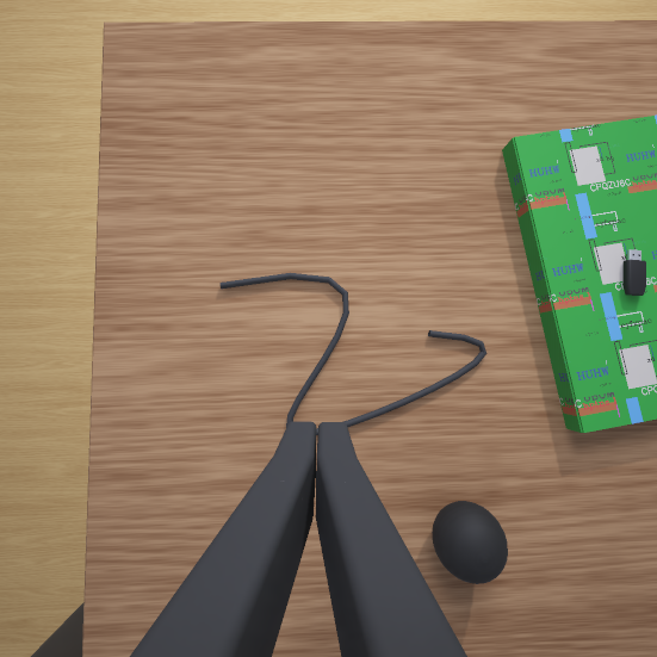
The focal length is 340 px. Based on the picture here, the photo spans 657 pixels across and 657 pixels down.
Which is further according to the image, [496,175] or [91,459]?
[496,175]

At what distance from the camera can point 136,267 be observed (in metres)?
0.224

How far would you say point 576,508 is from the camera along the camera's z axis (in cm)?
21.6

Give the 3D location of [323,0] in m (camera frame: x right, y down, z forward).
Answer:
(-0.016, -1.054, 1.086)

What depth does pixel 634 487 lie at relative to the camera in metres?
0.218

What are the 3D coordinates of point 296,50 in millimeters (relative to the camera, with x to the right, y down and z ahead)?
(-23, -196, 239)

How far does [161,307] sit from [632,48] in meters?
0.381

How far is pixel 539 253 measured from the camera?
0.217 metres

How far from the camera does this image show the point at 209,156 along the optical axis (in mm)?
231

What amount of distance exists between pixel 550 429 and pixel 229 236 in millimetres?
245

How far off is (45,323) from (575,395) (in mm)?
1236

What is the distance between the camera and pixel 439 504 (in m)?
0.214

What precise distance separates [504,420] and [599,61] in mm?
266

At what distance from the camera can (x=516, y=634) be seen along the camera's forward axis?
20.9 cm

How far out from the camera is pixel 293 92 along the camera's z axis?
0.236m

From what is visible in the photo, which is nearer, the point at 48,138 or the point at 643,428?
the point at 643,428

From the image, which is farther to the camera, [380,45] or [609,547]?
[380,45]
